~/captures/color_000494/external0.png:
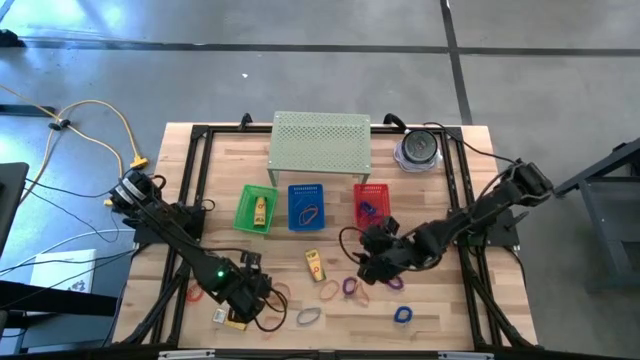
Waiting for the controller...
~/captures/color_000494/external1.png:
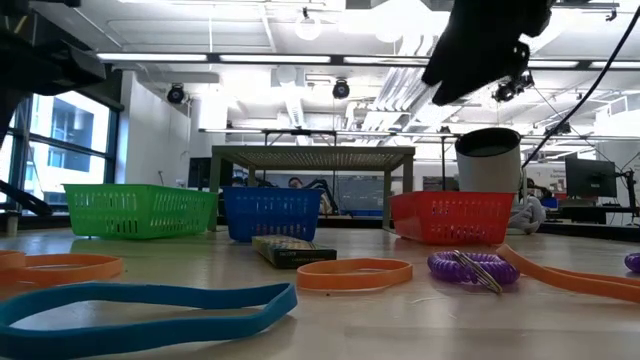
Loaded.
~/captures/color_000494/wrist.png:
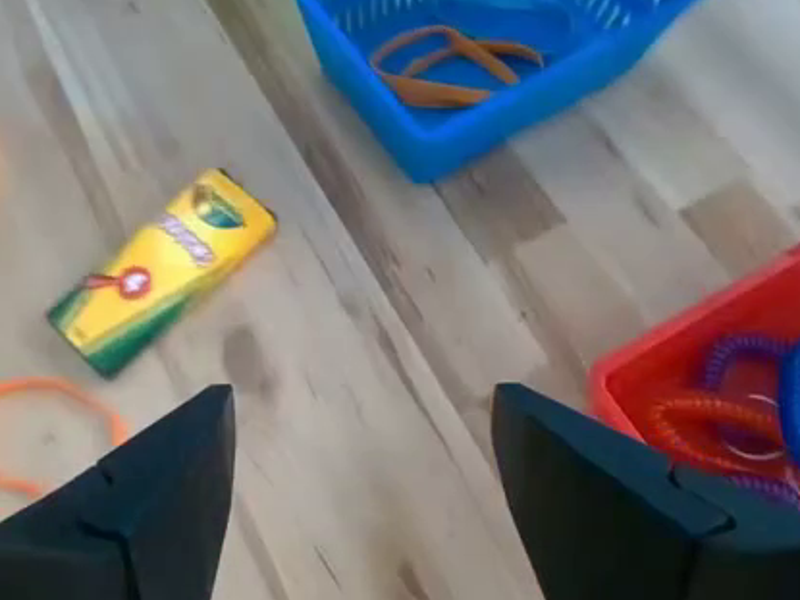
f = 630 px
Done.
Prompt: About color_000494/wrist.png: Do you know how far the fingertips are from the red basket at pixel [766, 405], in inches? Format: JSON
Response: {"estimate_in": 8}

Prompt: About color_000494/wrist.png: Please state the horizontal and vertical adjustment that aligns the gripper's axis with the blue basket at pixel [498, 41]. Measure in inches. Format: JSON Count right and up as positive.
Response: {"right_in": 3, "up_in": 3}

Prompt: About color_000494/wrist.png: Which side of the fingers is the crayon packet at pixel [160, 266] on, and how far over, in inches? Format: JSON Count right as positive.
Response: {"right_in": -3}

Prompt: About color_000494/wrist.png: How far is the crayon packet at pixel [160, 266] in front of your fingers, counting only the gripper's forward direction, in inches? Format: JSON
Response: {"estimate_in": 6}

